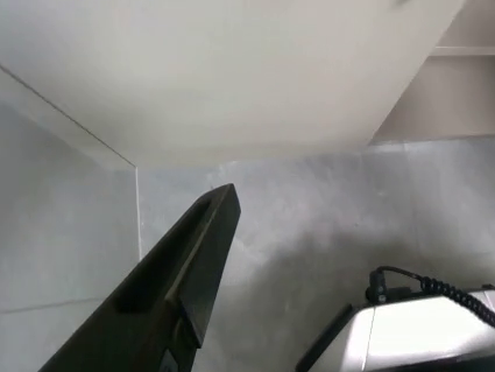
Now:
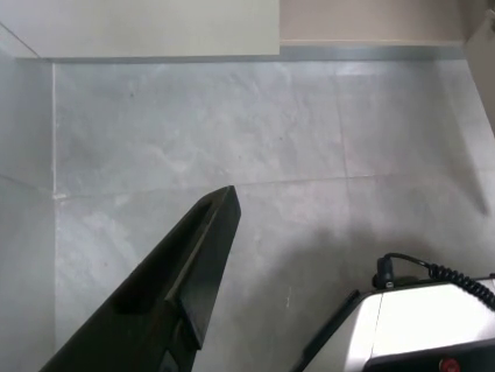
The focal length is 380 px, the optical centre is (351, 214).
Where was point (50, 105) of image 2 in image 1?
[135, 205]
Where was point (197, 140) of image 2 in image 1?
[277, 231]
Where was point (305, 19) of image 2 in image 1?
[393, 119]
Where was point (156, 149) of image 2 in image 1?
[238, 243]
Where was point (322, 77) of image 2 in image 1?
[393, 159]
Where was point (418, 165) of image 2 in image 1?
[488, 243]
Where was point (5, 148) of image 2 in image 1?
[110, 268]
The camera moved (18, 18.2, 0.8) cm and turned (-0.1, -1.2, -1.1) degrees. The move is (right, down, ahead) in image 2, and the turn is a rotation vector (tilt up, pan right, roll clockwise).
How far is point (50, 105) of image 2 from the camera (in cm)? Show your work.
Same point in image 1: (135, 205)
Lens distortion: small
With the camera's turn undone = (135, 205) rotated by (0.1, 1.2, 1.1) degrees = (146, 200)
Disparity in x = 146 - 50 = 96 px
Pixels from centre = 146 - 351 = -205 px
Depth = (focal length * move right - pixels from centre * move ahead) / disparity = (380 * 18 - (-205) * 0.8) / 96 = (6840 - (-164)) / 96 = 7004 / 96 = 73.0 cm
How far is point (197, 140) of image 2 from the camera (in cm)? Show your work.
Same point in image 1: (277, 231)
Lens distortion: small
With the camera's turn undone = (277, 231) rotated by (0.1, 1.2, 1.1) degrees = (285, 229)
Disparity in y = 229 - 140 = 89 px
Pixels from centre = 229 - 214 = 15 px
Depth = (focal length * move down - pixels from centre * move ahead) / disparity = (380 * 18.2 - 15 * 0.8) / 89 = (6916 - 12) / 89 = 6904 / 89 = 77.6 cm
